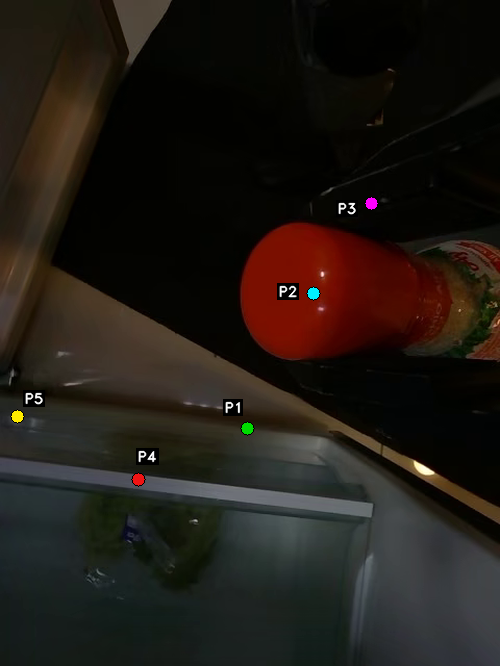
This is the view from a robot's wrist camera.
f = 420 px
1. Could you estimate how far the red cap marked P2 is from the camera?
69 mm
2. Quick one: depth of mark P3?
73 mm
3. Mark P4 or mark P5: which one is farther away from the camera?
mark P5
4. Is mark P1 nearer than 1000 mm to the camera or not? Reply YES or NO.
YES
